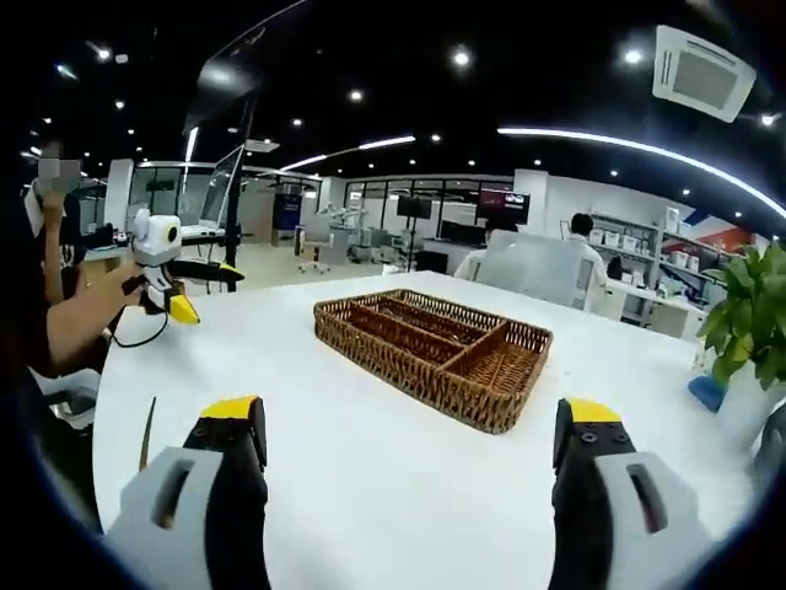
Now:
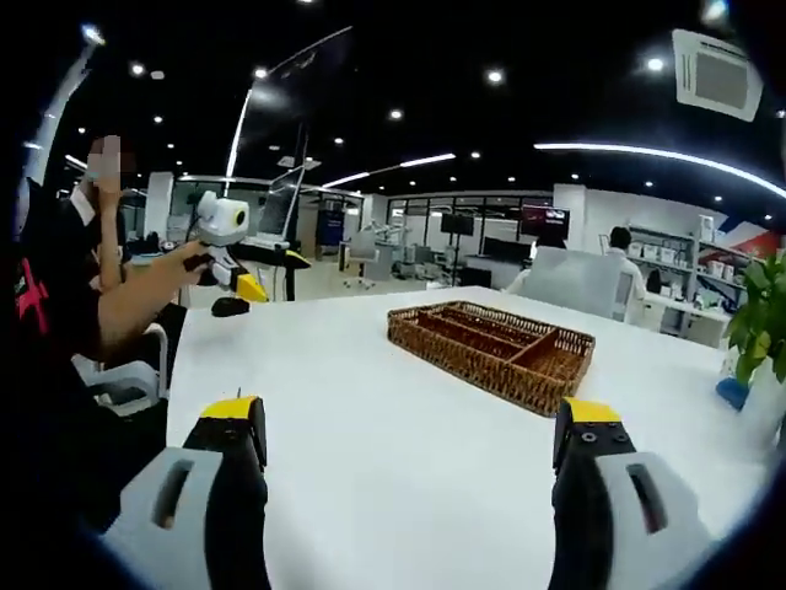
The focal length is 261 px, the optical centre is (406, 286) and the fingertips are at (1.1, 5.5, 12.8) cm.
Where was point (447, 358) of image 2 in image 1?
[374, 359]
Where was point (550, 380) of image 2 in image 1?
[493, 392]
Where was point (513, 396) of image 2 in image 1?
[449, 407]
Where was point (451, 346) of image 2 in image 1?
[377, 345]
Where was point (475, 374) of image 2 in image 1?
[405, 380]
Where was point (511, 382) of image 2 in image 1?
[445, 392]
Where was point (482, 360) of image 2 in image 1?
[410, 365]
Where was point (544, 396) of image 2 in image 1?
[486, 409]
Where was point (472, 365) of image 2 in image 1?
[400, 369]
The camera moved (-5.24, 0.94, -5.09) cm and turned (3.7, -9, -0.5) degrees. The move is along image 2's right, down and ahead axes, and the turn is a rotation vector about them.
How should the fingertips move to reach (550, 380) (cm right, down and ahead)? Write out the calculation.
Same point in image 1: (493, 392)
Lens distortion: too large to triangulate
Depth by eye ≈ 25.9 cm
Right of the camera ≈ 16.9 cm
Down from the camera ≈ 11.1 cm
From the fingertips = (right, down, depth) - fingertips = (16.9, 11.1, 25.9) - (1.1, 5.5, 12.8) = (15.8, 5.6, 13.1) cm
Between the fingers? no
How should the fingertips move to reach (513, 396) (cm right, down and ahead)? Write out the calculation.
Same point in image 1: (449, 407)
Lens distortion: too large to triangulate
Depth by eye ≈ 29.6 cm
Right of the camera ≈ 13.9 cm
Down from the camera ≈ 14.3 cm
From the fingertips = (right, down, depth) - fingertips = (13.9, 14.3, 29.6) - (1.1, 5.5, 12.8) = (12.8, 8.8, 16.8) cm
Between the fingers? no
